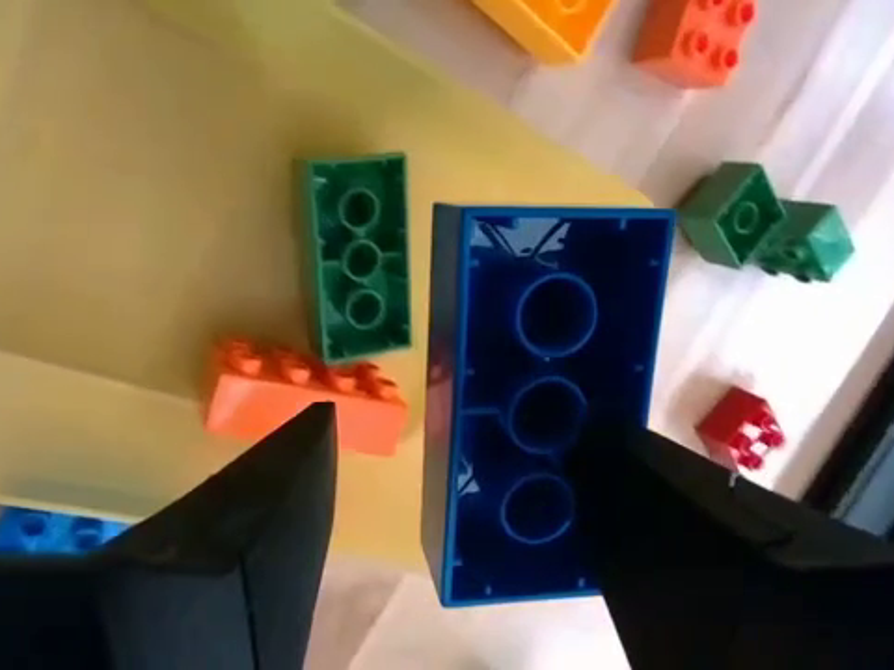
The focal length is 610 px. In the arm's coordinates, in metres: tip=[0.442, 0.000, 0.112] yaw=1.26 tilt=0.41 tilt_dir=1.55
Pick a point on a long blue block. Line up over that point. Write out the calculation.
Long blue block: at (544, 399)
Spot straight below the gripper: (443, 439)
Gap right in the picture ≈ 0.010 m
Gap up in the picture ≈ 0.012 m
Picture right, in the arm's axes = (cos(yaw), sin(yaw)) = (cos(1.26), sin(1.26)) = (0.306, 0.952)
Picture up, in the arm's axes = (-sin(yaw), cos(yaw)) = (-0.952, 0.306)
Move = gap right × picture right + gap up × picture up = 0.010 × (0.306, 0.952) + 0.012 × (-0.952, 0.306) = (-0.008, 0.013) m
Target = tip + move = (0.442, 0.000) + (-0.008, 0.013) = (0.434, 0.013) m
Distance to move = √((-0.008)² + 0.013²) = 0.015 m
Lined up already (within 0.02 m)? 0.015 < 0.02, so yes
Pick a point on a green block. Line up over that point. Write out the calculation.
Green block: at (358, 255)
Spot straight below the gripper: (443, 439)
Gap right in the picture ≈ 0.018 m, after correcting for the viewing angle (in raw pixels, the point is left of the landing spot)
Gap up in the picture ≈ 0.023 m
Picture right, in the arm's axes = (cos(yaw), sin(yaw)) = (cos(1.26), sin(1.26)) = (0.306, 0.952)
Picture up, in the arm's axes = (-sin(yaw), cos(yaw)) = (-0.952, 0.306)
Move = gap right × picture right + gap up × picture up = 0.018 × (0.306, 0.952) + 0.023 × (-0.952, 0.306) = (-0.016, 0.024) m
Target = tip + move = (0.442, 0.000) + (-0.016, 0.024) = (0.426, 0.024) m
Distance to move = √((-0.016)² + 0.024²) = 0.029 m
Lined up already (within 0.02 m)? 0.029 ≥ 0.02, so no
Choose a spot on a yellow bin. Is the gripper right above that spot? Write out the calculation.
Yellow bin: at (71, 224)
Spot straight below the gripper: (443, 439)
Gap right in the picture ≈ -0.064 m
Gap up in the picture ≈ 0.033 m
Picture right, in the arm's axes = (cos(yaw), sin(yaw)) = (cos(1.26), sin(1.26)) = (0.306, 0.952)
Picture up, in the arm's axes = (-sin(yaw), cos(yaw)) = (-0.952, 0.306)
Move = gap right × picture right + gap up × picture up = -0.064 × (0.306, 0.952) + 0.033 × (-0.952, 0.306) = (-0.051, -0.051) m
Target = tip + move = (0.442, 0.000) + (-0.051, -0.051) = (0.391, -0.051) m
Distance to move = √((-0.051)² + (-0.051)²) = 0.072 m
Lined up (within 0.02 m)? 0.072 ≥ 0.02, so no
